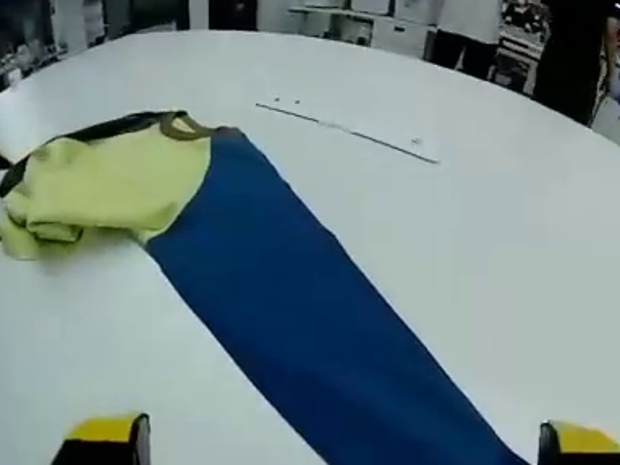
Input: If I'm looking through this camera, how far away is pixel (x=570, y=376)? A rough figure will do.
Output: 7 in
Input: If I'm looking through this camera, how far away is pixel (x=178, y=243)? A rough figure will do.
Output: 10 in
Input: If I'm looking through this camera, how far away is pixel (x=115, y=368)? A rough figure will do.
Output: 7 in
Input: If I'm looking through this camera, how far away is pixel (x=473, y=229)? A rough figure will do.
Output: 12 in
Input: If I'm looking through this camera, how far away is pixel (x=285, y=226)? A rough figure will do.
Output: 11 in
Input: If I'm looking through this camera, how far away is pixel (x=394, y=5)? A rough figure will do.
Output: 77 in
